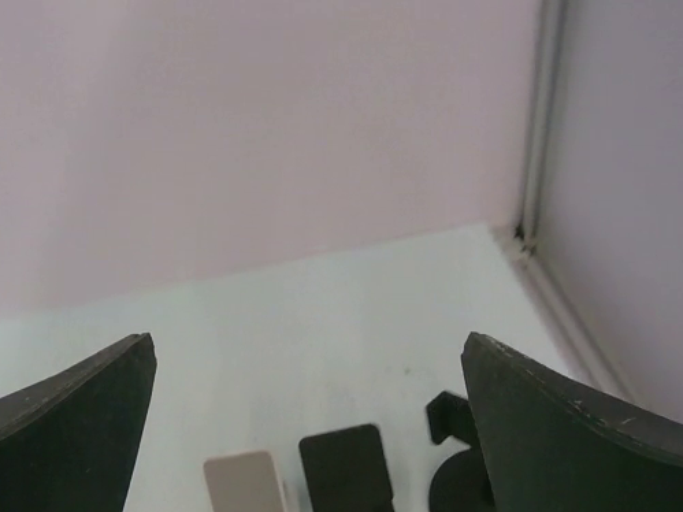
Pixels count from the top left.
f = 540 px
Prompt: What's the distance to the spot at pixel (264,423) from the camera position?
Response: The camera is 58.4 cm from the spot at pixel (264,423).

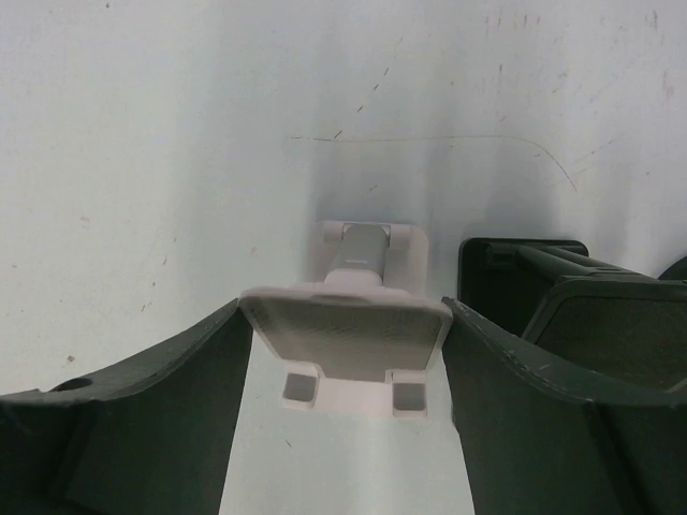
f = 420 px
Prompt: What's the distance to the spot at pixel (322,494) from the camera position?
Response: The camera is 24.7 cm from the spot at pixel (322,494).

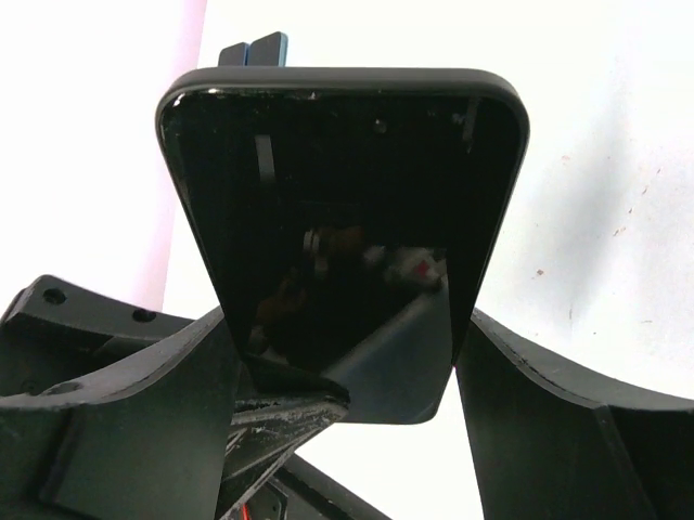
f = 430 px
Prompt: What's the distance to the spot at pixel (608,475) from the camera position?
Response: The camera is 6.0 cm from the spot at pixel (608,475).

